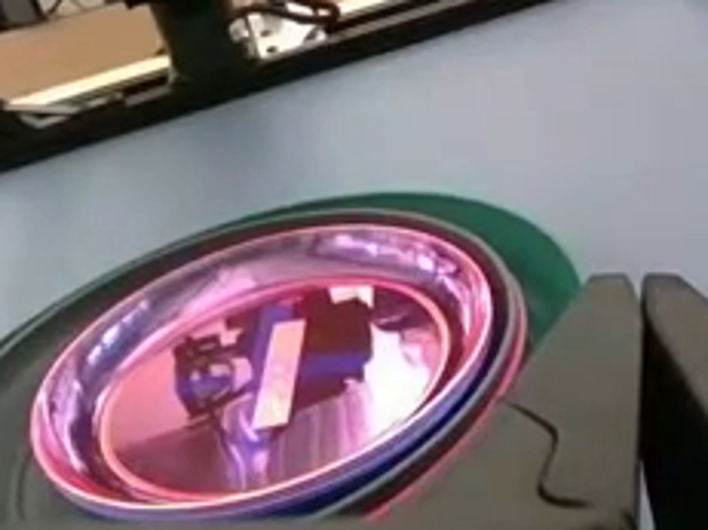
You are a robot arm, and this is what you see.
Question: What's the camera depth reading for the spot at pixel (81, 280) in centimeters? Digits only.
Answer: 55.2

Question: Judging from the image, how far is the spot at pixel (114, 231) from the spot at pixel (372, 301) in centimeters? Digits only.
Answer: 25.4

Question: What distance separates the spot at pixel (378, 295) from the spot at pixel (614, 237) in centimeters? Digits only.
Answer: 11.2

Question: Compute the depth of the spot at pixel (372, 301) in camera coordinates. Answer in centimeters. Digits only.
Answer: 38.9

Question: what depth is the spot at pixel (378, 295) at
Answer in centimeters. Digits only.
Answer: 39.2

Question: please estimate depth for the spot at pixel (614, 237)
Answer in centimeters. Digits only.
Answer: 42.7

